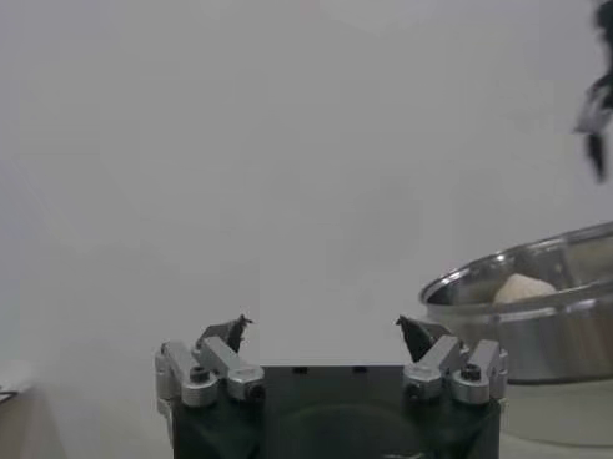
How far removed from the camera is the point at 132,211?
610mm

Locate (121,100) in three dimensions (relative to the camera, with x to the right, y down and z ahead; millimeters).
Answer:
(-275, -192, 605)

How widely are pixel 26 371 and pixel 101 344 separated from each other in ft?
0.40

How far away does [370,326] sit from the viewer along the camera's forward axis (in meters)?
0.62

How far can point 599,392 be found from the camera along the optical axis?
0.995 feet

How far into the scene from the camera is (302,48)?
23.78 inches

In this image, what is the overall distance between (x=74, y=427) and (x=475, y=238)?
67.1 cm

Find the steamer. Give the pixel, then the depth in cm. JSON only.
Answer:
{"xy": [574, 312], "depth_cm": 30.5}

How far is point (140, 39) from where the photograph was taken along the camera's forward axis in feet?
1.97

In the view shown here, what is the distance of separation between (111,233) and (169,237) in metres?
0.09

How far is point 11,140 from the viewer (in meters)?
0.60

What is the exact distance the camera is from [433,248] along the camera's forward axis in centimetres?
61.7

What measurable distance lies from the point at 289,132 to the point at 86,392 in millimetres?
497

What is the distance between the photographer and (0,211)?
1.996ft

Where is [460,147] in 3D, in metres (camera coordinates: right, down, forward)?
(0.227, -0.121, 0.609)
